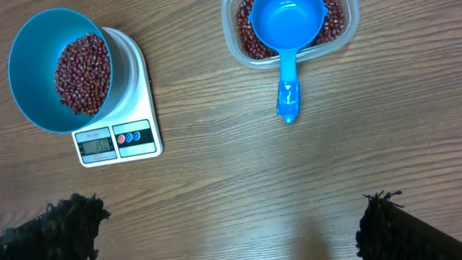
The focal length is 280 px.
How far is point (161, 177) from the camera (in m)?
0.453
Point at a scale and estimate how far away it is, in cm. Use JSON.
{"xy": [129, 134], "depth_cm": 44.0}
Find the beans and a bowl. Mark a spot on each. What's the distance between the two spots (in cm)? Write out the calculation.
Beans: at (84, 73), depth ≈ 40.6 cm
Bowl: at (32, 62), depth ≈ 40.6 cm
Gap in the image plane ≈ 7.9 cm
Depth gap = 40.6 - 40.6 = 0.0 cm
Distance = √(gap in the image plane² + depth gap²) = √(7.9² + 0.0²) = 7.9 cm
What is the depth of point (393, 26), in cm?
37.0
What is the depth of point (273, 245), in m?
0.418
